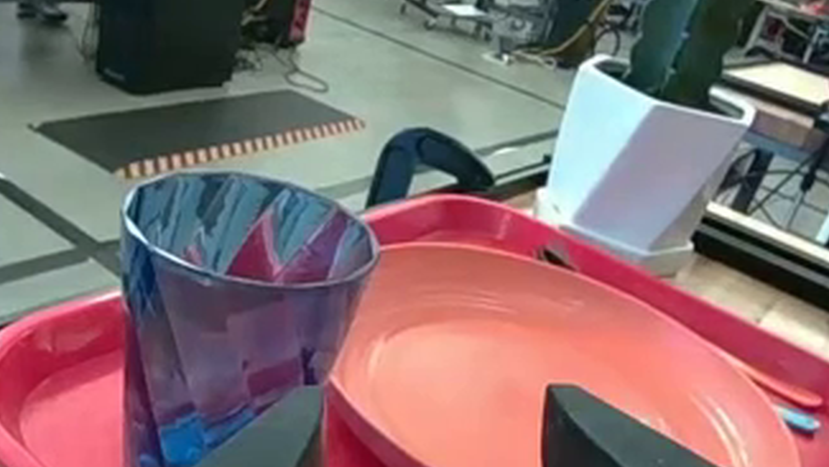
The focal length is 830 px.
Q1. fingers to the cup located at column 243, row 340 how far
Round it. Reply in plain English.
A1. The cup located at column 243, row 340 is located 16 centimeters from the end effector's fingertips.

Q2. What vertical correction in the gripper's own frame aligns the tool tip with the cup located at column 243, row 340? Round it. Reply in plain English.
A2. The gripper's vertical error to the cup located at column 243, row 340, expressed in its own frame, is 5 centimeters down.

